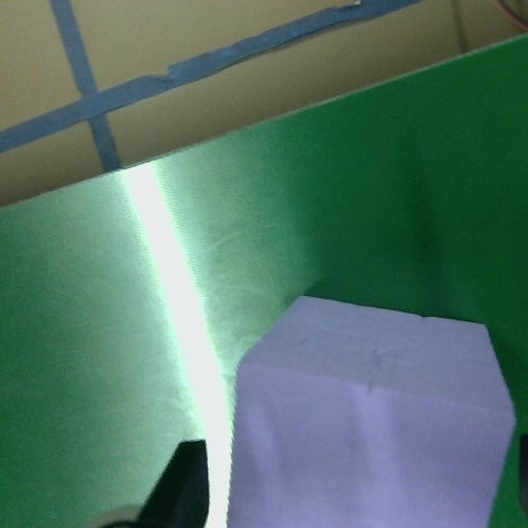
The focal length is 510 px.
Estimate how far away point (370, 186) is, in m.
0.155
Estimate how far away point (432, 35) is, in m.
0.209
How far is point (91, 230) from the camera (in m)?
0.174
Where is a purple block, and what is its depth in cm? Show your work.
Pixel: (375, 420)
Endpoints: (236, 410), (513, 426)
Size in pixels = sqrt((513 - 236)**2 + (426 - 410)**2) = 277 px
True size ~ 6.6 cm
Distance = focal length * true size / size in pixels = 510 * 6.6 / 277 = 12.2 cm
